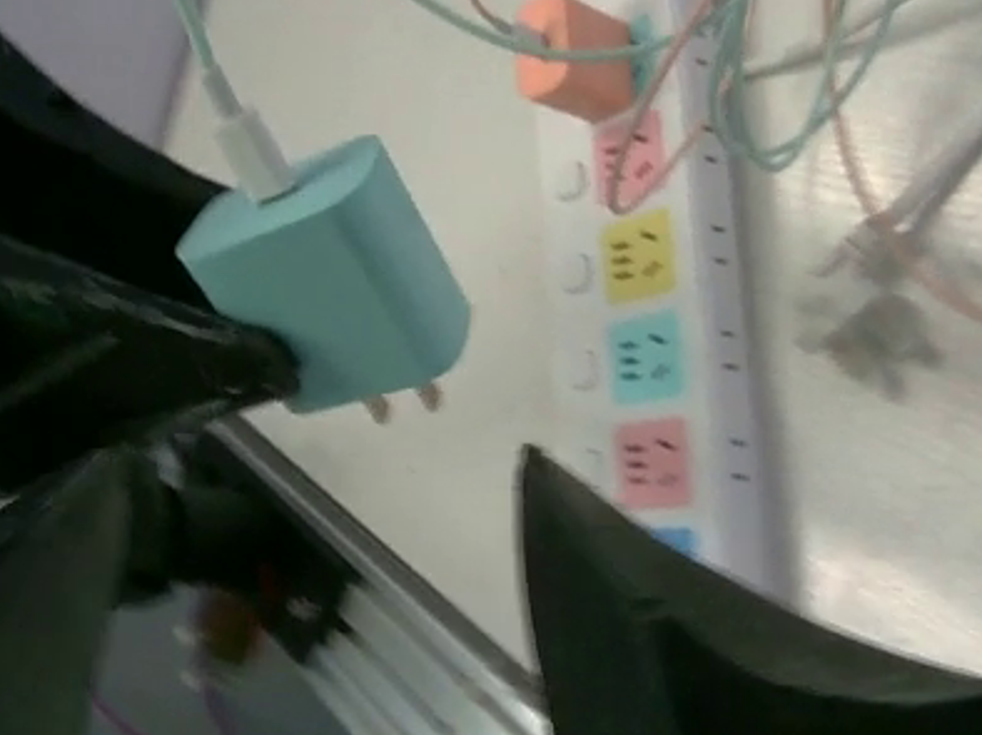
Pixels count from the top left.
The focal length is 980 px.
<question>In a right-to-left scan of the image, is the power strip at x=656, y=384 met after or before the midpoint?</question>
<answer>before</answer>
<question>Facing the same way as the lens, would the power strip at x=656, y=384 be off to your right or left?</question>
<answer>right</answer>
